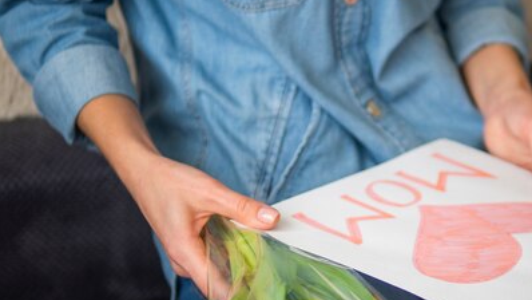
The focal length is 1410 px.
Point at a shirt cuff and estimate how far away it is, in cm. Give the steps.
Position in the image: (79, 85)
Edge pixels: (39, 110), (122, 55)
Size in the image = √((122 - 39)² + (110 - 55)²) = 100 px
Real size ≈ 8.3 cm
Depth = focal length × real size / size in the image = 1410 × 8.3 / 100 = 117.0 cm
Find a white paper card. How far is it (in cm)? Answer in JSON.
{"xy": [479, 232], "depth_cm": 109.9}
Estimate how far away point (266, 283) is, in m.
0.971
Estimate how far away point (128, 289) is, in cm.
145.0
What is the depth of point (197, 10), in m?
1.218
